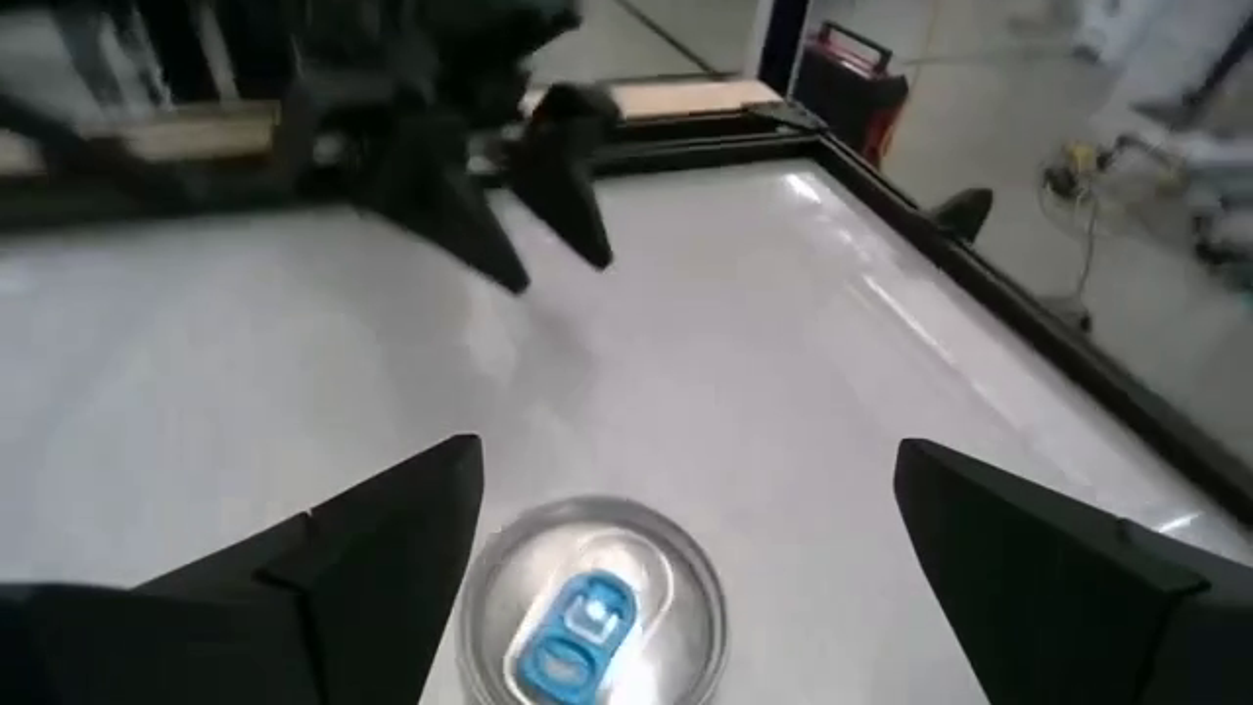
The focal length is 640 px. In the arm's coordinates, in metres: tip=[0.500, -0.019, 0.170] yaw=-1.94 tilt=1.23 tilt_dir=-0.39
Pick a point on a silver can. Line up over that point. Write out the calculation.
Silver can: at (594, 604)
Spot straight below the gripper: (675, 550)
Offset right in the picture: about -0.016 m
Offset up in the picture: about -0.012 m
Picture right, in the arm's axes = (cos(yaw), sin(yaw)) = (cos(-1.94), sin(-1.94)) = (-0.361, -0.933)
Picture up, in the arm's axes = (-sin(yaw), cos(yaw)) = (0.933, -0.361)
Move = offset right * picture right + offset up * picture up = -0.016 * (-0.361, -0.933) + (-0.012) * (0.933, -0.361) = (-0.005, 0.019) m
Target = tip + move = (0.500, -0.019) + (-0.005, 0.019) = (0.495, 0.000) m
Distance to move = sqrt((-0.005)^2 + 0.019^2) = 0.01965 m
Lined up before moving (within 0.02 m)? 0.01965 < 0.02, so yes
